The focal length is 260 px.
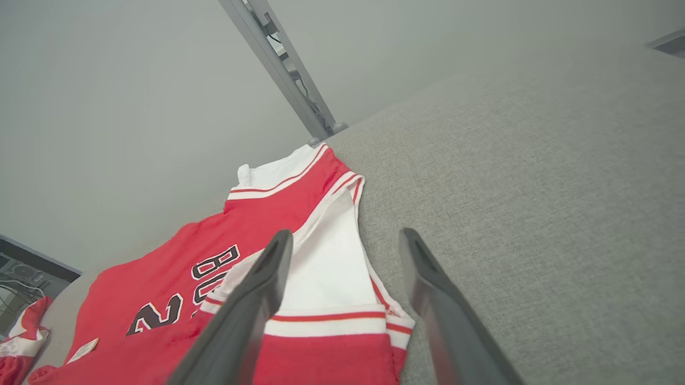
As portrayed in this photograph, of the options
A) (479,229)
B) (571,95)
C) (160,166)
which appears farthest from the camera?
(160,166)

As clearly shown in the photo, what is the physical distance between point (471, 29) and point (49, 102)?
2.861ft

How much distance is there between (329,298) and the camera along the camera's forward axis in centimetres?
17.2

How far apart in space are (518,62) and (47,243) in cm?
119.4

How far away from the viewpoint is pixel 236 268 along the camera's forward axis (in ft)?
0.78

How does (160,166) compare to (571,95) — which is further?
(160,166)

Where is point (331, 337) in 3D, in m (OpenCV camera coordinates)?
(-0.005, 0.087, 0.156)

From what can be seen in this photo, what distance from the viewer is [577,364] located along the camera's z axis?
0.11 meters

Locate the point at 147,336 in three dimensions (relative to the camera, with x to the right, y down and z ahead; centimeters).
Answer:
(-17.8, 13.4, 23.7)

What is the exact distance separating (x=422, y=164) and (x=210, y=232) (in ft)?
0.82

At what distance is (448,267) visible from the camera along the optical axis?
6.36 inches

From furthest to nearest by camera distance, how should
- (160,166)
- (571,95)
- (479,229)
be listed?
(160,166)
(571,95)
(479,229)

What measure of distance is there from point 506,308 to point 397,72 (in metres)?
0.54

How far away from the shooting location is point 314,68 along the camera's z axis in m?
0.55

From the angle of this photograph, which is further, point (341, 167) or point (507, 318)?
point (341, 167)

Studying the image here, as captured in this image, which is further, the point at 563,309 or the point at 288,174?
the point at 288,174

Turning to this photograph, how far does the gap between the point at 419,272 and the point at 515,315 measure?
0.09m

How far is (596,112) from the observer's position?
18.7cm

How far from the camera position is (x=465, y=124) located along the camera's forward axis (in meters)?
0.24

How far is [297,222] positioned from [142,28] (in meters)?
0.50

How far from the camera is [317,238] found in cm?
21.0

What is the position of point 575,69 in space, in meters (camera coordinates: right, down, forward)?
(0.211, -0.110, 0.228)

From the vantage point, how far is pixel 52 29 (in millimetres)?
432
